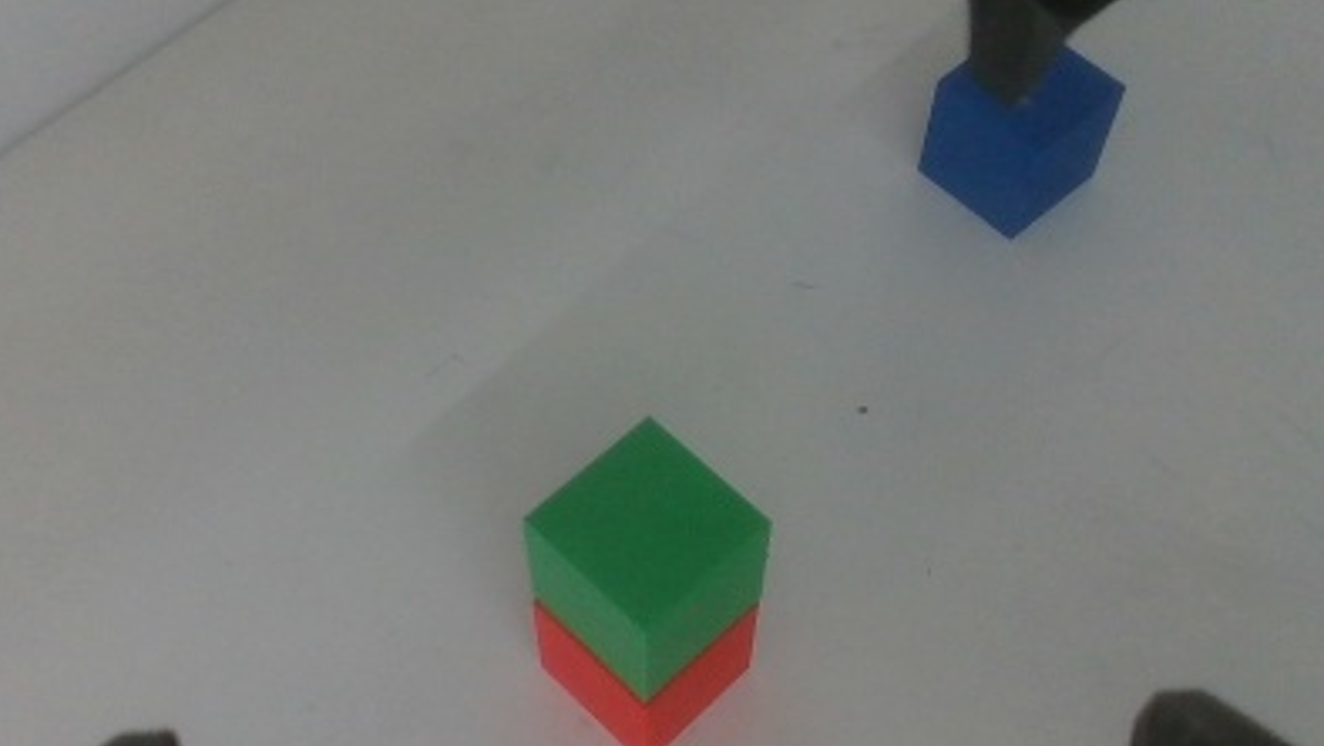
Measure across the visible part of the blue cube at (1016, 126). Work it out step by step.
Physical span ~ 7.1 cm
Opposite edges: (959, 201), (1074, 51)
Span in pixels = sqrt((1074 - 959)**2 + (201 - 51)**2) = 189 px
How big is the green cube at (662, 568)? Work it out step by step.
Physical span ~ 6.2 cm
Opposite edges: (571, 477), (721, 627)
Span in pixels = sqrt((721 - 571)**2 + (627 - 477)**2) = 212 px
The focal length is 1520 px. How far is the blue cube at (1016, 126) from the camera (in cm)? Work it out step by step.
Depth = focal length * physical span / span in pixels = 1520 * 7.1 / 189 = 57.1 cm
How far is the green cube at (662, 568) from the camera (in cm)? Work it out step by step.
Depth = focal length * physical span / span in pixels = 1520 * 6.2 / 212 = 44.5 cm
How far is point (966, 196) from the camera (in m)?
0.618
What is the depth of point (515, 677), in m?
0.519
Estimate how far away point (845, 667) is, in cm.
51.7
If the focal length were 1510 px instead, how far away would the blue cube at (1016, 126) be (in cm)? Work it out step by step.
Depth = focal length * physical span / span in pixels = 1510 * 7.1 / 189 = 56.7 cm
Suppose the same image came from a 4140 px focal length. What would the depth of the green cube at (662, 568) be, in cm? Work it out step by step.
Depth = focal length * physical span / span in pixels = 4140 * 6.2 / 212 = 121.1 cm
